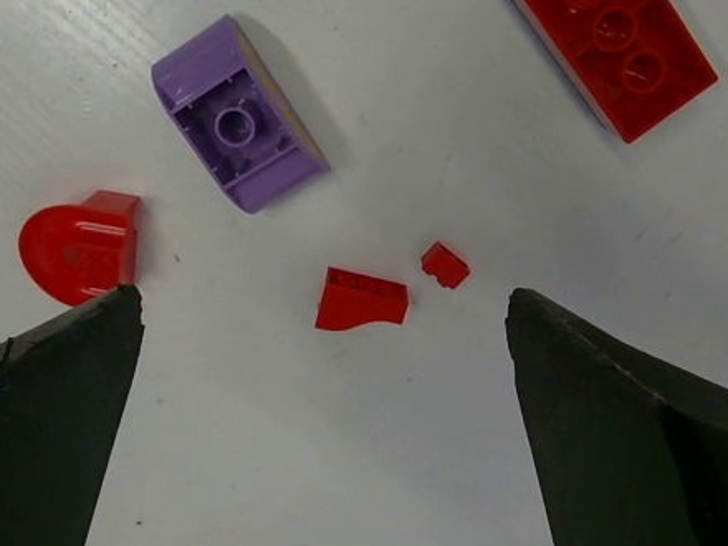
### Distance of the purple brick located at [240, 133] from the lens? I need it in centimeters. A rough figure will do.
21cm

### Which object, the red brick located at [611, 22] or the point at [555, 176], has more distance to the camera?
The point at [555, 176]

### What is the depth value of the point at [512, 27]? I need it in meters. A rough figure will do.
0.21m

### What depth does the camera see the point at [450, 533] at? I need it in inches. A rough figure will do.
12in

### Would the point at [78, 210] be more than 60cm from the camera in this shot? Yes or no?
No

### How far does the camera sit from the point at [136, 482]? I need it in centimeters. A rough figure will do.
30cm

